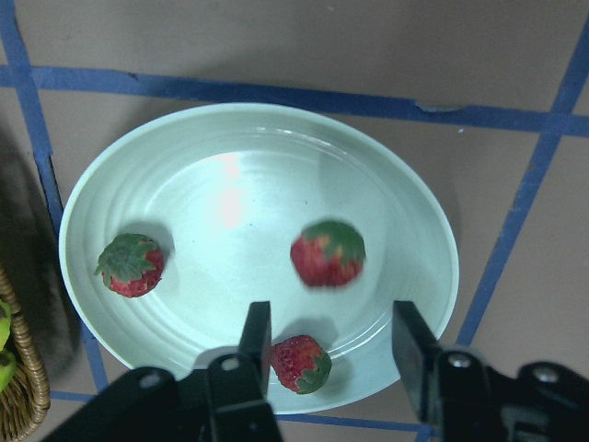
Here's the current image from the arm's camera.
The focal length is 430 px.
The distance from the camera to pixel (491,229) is 22 cm.
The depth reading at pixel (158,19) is 17 cm.
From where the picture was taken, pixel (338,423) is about 32 cm away.
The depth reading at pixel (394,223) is 21 cm.
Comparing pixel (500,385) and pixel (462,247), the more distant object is pixel (462,247).
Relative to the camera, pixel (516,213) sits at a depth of 22 cm.
